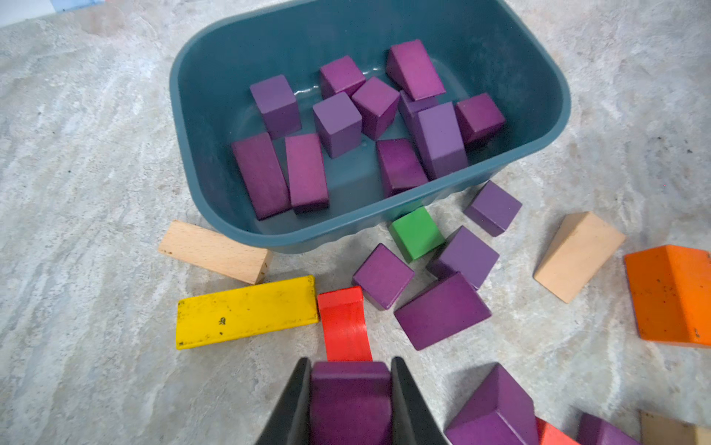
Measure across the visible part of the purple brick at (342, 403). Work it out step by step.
Actual span ~ 2.5 cm
Edges: (310, 403), (391, 403)
Span in pixels = 391 - 310 = 81 px
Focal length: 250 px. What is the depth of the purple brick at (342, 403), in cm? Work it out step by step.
Distance from the camera = focal length * actual span / span in pixels = 250 * 2.5 / 81 = 7.7 cm
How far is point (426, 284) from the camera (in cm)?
18.4
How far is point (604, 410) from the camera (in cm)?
16.2
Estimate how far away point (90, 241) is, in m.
0.188
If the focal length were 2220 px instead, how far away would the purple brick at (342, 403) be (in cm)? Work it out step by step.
Distance from the camera = focal length * actual span / span in pixels = 2220 * 2.5 / 81 = 68.5 cm
